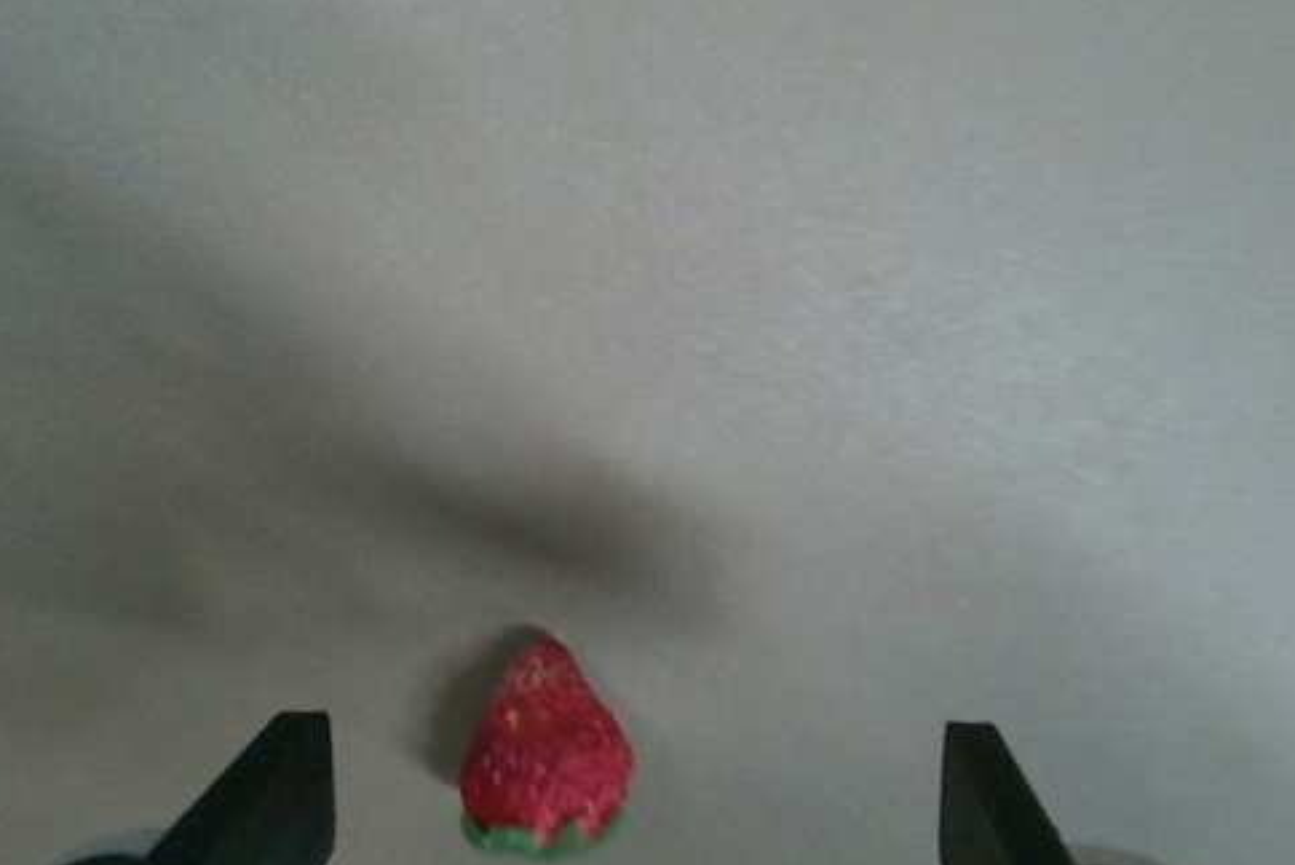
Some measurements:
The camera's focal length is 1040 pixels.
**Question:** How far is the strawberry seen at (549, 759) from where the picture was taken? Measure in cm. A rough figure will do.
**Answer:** About 16 cm.

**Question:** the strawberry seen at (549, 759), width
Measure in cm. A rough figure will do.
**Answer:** About 3 cm.

